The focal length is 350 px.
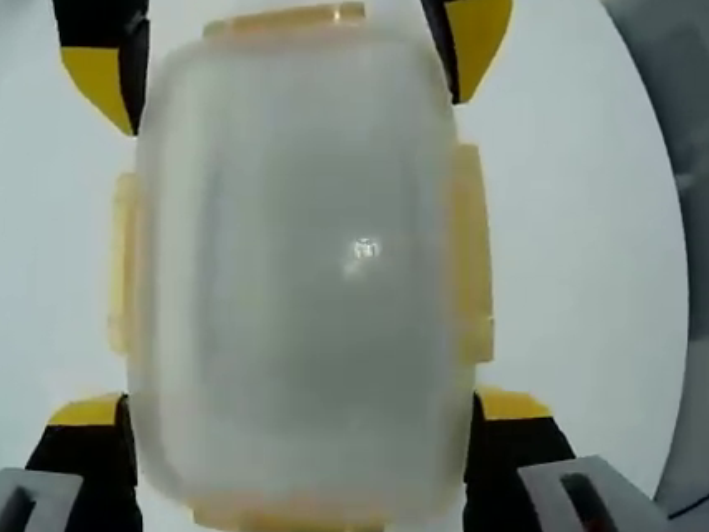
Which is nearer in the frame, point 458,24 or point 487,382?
point 458,24

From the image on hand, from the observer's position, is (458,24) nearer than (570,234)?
Yes

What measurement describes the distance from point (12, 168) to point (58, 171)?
7.3cm

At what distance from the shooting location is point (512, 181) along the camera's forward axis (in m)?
0.168

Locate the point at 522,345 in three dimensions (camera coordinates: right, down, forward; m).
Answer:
(0.087, 0.041, 0.162)

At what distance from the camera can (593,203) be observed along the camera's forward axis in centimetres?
16.7

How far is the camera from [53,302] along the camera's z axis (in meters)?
0.166

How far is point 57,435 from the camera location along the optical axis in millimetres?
56

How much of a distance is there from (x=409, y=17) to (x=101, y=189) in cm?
22.2

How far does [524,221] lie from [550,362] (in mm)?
75

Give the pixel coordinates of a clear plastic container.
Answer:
(294, 274)

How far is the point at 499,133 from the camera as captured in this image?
6.70 inches

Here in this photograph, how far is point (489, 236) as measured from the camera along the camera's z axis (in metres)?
0.166

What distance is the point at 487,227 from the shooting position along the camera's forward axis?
16.6 cm

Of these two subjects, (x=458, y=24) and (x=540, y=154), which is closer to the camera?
(x=458, y=24)

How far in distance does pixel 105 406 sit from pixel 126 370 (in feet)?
0.339

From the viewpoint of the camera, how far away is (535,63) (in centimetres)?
17.4

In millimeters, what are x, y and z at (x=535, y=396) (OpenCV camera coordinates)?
(98, 70, 160)
